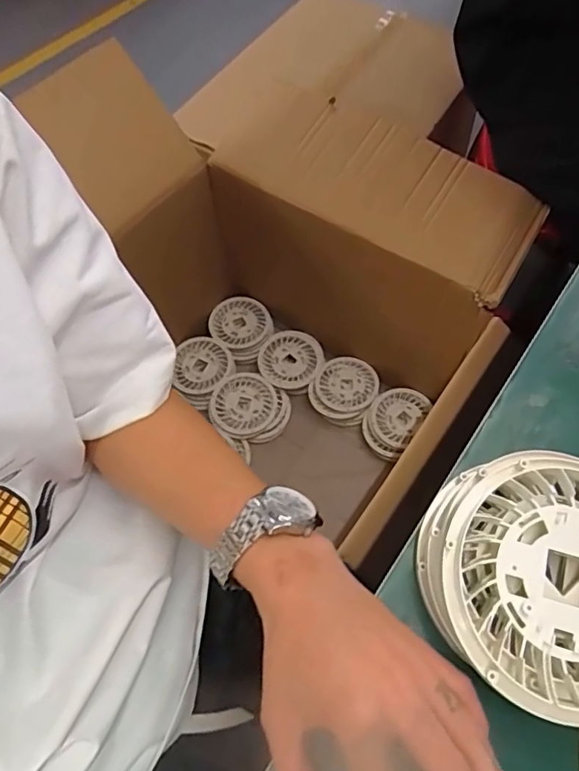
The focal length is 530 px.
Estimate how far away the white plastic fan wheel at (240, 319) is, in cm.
119.6
